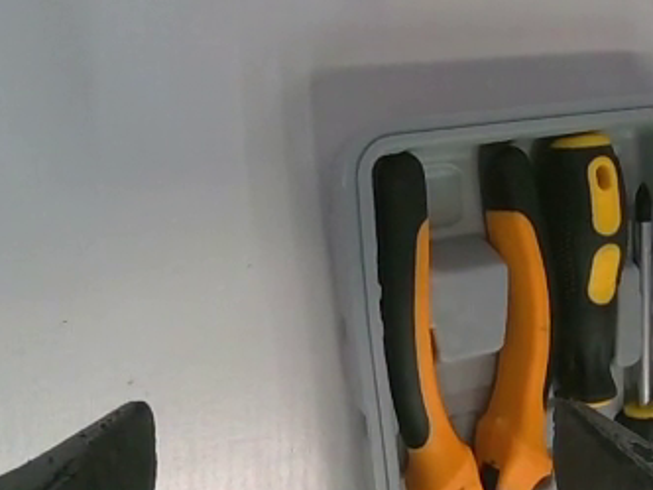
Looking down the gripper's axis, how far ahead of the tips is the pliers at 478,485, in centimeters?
Roughly 3.1 cm ahead of the tips.

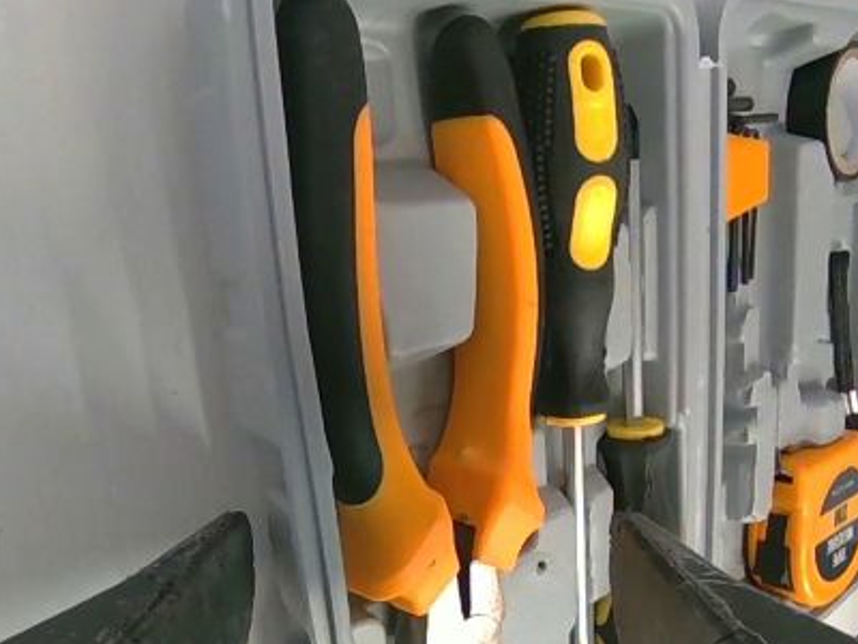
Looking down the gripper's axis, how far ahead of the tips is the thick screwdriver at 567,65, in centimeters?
Roughly 7.4 cm ahead of the tips.

